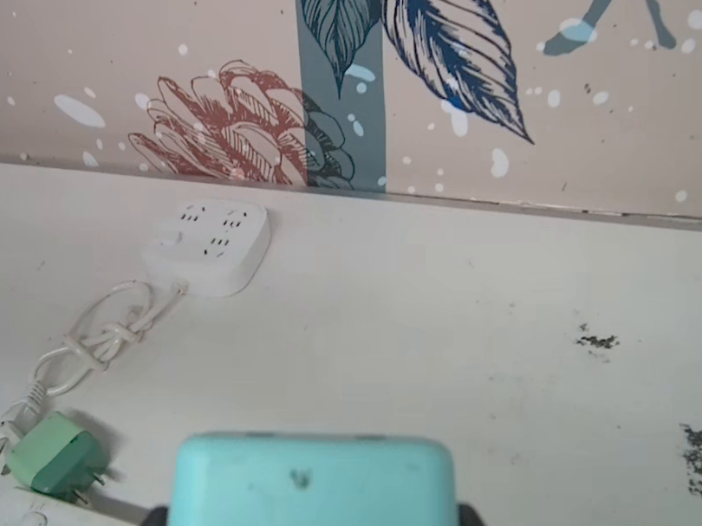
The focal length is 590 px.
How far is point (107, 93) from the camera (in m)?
0.667
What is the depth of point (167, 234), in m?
0.513
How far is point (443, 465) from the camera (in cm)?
8.1
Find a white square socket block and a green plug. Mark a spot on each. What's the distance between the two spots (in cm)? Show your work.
White square socket block: pixel (207, 247), depth ≈ 49.7 cm
Green plug: pixel (57, 460), depth ≈ 35.5 cm
Offset across the image ≈ 12.9 cm
Depth offset = 49.7 - 35.5 = 14.2 cm
Total distance = √(offset across the image² + depth offset²) = √(12.9² + 14.2²) = 19.2 cm
